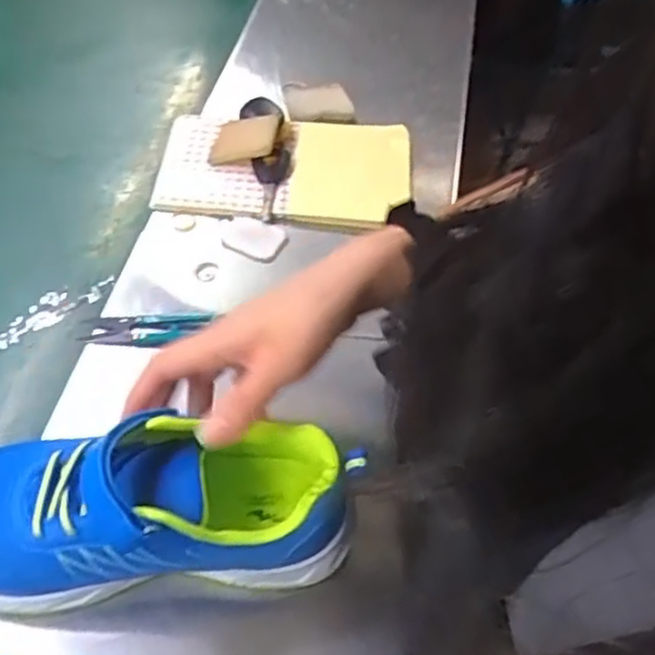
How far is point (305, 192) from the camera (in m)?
0.618
